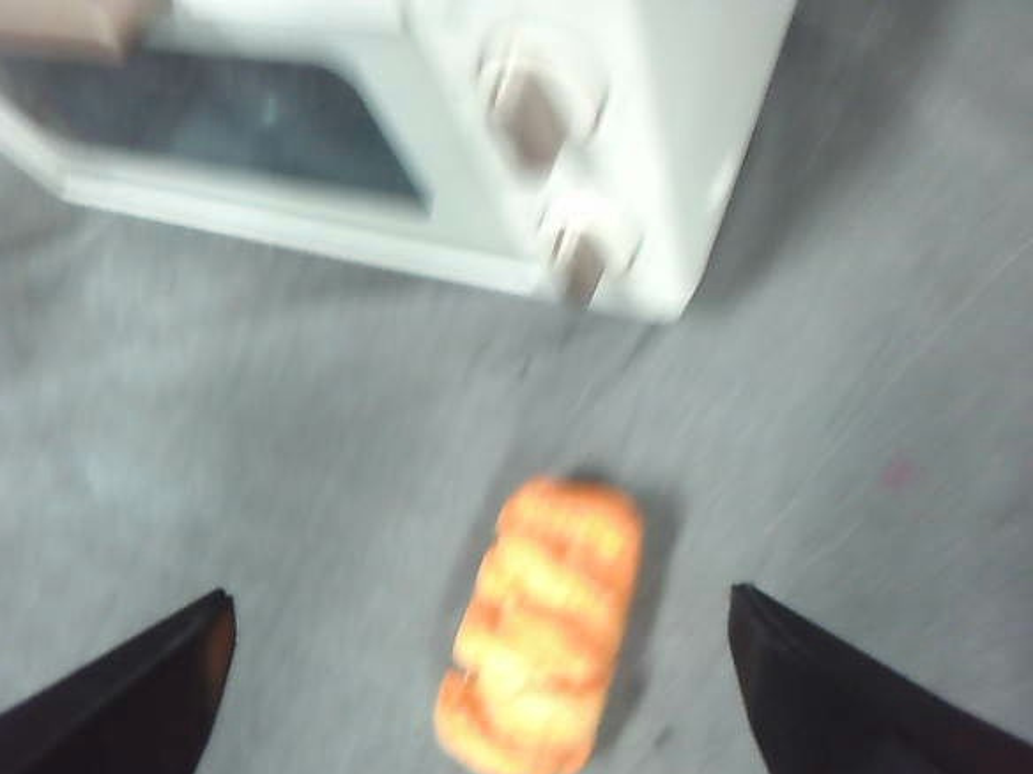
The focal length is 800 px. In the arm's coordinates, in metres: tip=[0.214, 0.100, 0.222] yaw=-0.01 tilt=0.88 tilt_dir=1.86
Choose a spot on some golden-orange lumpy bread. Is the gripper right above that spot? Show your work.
Golden-orange lumpy bread: pixel (520, 705)
Spot straight below the gripper: (662, 734)
Gap right in the image ≈ -0.042 m
Gap up in the image ≈ 0.006 m
Image right, in the arm's axes = (cos(yaw), sin(yaw)) = (cos(-0.01), sin(-0.01)) = (1.000, -0.010)
Image up, in the arm's axes = (-sin(yaw), cos(yaw)) = (0.010, 1.000)
Move = gap right · image right + gap up · image up = -0.042 · (1.000, -0.010) + 0.006 · (0.010, 1.000) = (-0.042, 0.006) m
New position = tip + move = (0.214, 0.100) + (-0.042, 0.006) = (0.172, 0.106) m
Distance to move = √((-0.042)² + 0.006²) = 0.042 m
Lined up (within 0.02 m)? 0.042 ≥ 0.02, so no
